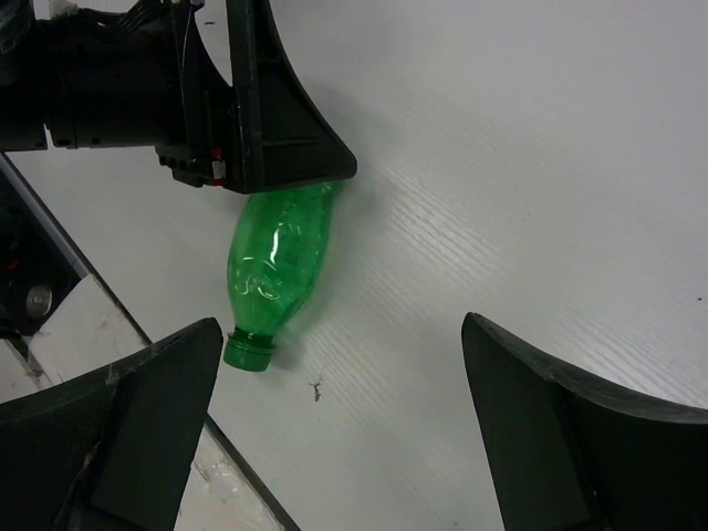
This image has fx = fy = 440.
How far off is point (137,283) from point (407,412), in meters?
about 0.240 m

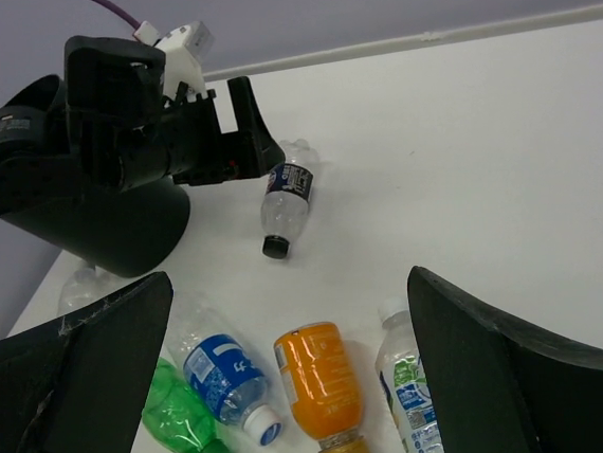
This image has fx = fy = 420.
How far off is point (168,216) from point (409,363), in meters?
about 0.428 m

